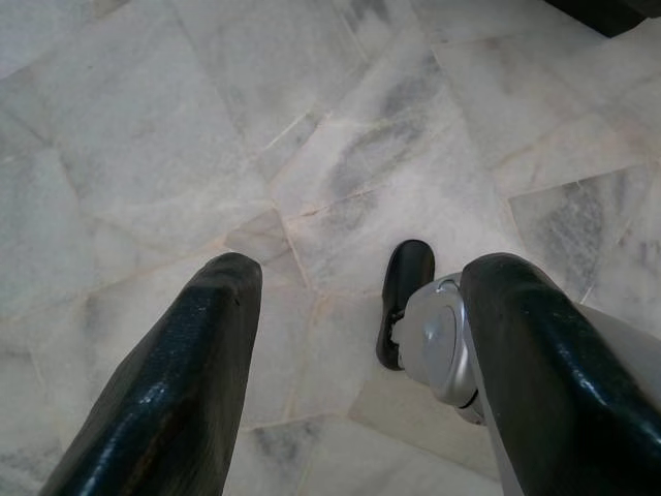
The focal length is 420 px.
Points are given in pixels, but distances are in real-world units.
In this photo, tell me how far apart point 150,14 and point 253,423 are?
675mm

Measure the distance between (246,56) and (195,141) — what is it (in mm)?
158

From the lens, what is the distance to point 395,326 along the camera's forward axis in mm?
582

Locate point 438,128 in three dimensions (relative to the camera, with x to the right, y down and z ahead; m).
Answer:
(0.161, -0.189, 0.648)

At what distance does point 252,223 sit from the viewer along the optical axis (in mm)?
651

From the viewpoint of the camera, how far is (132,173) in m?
0.665

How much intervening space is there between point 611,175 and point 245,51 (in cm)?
60.7

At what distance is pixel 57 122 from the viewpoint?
2.223ft

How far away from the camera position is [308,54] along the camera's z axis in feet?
2.163

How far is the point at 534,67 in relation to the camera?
649 millimetres

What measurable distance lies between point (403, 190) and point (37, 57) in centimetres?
64.0

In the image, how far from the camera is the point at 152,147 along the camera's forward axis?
2.181 feet

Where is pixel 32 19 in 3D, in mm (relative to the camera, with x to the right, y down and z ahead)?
(-501, -384, 686)

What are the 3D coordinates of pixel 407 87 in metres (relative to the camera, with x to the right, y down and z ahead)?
(0.114, -0.256, 0.652)

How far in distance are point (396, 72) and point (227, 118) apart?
10.85 inches

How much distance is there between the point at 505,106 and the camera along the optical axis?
0.647 m

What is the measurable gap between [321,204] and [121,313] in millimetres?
361

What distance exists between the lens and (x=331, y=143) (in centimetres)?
65.2
